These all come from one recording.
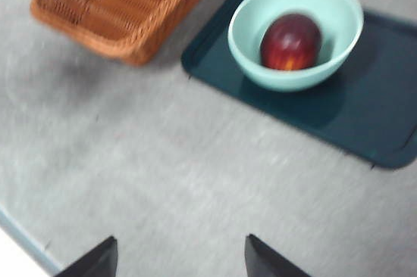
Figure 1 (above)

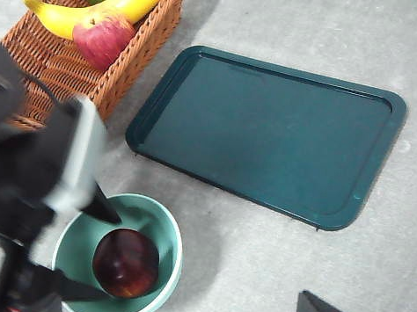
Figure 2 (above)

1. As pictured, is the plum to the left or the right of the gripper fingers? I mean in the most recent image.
Left.
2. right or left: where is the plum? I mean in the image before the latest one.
Right.
